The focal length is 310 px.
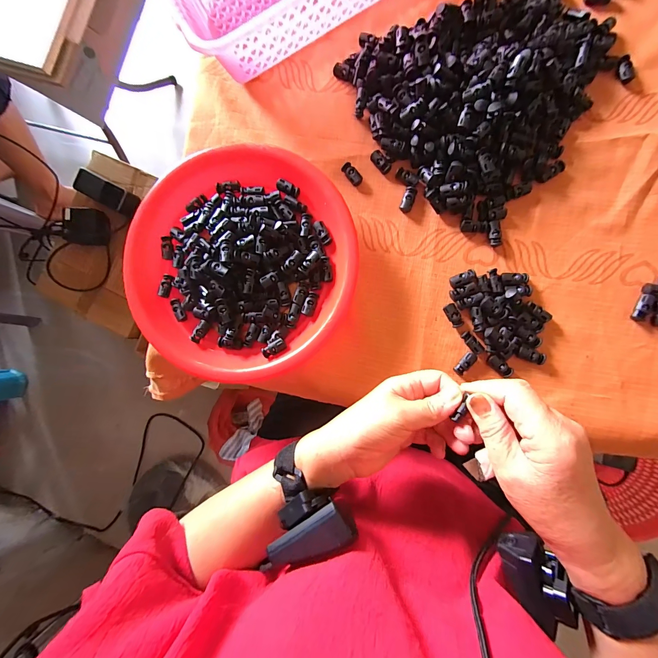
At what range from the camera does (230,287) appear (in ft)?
1.141

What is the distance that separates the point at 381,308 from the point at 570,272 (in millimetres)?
207

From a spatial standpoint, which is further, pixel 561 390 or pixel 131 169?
pixel 131 169

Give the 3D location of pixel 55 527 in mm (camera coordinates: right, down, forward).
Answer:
(-822, 596, 931)

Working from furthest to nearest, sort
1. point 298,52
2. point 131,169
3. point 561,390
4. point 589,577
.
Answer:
point 131,169 > point 298,52 > point 561,390 > point 589,577

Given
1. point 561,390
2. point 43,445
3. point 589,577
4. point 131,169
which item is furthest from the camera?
point 43,445

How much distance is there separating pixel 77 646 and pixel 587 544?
1.040ft

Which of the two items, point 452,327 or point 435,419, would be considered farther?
point 452,327

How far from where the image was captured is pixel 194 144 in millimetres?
403

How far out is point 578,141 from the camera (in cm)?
34.0

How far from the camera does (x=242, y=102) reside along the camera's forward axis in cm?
39.2

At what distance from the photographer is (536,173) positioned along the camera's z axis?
337 mm

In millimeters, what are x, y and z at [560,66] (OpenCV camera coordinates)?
(241, -274, 324)

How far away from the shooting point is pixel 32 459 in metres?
0.934

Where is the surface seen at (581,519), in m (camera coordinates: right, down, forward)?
(0.168, 0.127, 0.206)

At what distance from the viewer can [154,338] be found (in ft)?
1.120

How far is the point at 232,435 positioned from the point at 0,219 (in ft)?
2.600

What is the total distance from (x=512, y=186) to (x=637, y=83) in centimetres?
17.5

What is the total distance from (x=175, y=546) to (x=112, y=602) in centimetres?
7.4

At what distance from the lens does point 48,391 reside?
960 mm

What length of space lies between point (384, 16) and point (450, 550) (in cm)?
58.8

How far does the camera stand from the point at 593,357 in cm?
32.9
